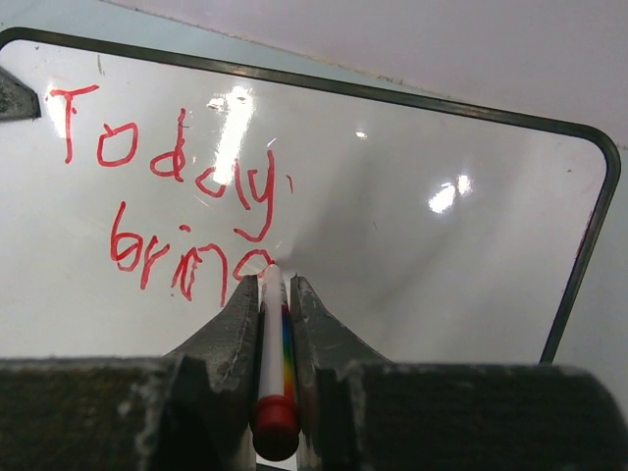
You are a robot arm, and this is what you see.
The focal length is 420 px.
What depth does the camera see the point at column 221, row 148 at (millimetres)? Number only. 197
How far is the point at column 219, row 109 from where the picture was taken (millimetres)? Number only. 194
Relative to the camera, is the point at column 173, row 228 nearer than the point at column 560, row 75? Yep
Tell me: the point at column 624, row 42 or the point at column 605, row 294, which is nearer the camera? point at column 605, row 294
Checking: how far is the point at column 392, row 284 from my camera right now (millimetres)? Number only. 208
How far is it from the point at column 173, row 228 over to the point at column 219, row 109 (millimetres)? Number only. 62
